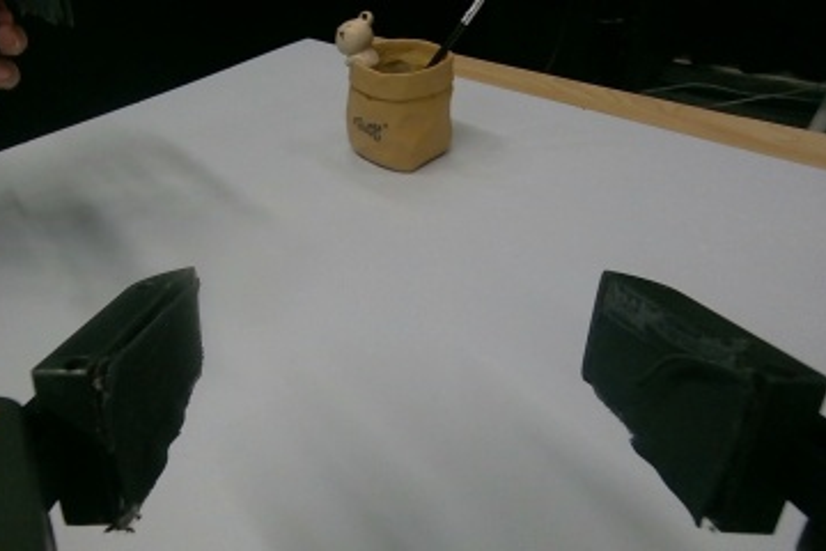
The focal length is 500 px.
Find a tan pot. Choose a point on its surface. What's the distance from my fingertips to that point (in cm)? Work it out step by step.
Where the fingertips would meet: at (382, 304), depth ≈ 11.2 cm
Tan pot: at (400, 102), depth ≈ 34.7 cm
Forward = object depth − fingertip depth = 34.7 − 11.2 = 23.5 cm
Right of the fingertips ≈ 3.1 cm
Down from the fingertips ≈ -12.7 cm
Straight-line distance = √(forward² + right² + down²) = √(23.5² + 3.1² + (-12.7)²) = 26.9 cm
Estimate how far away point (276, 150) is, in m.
0.44
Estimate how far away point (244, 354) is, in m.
0.27
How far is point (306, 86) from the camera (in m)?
0.55
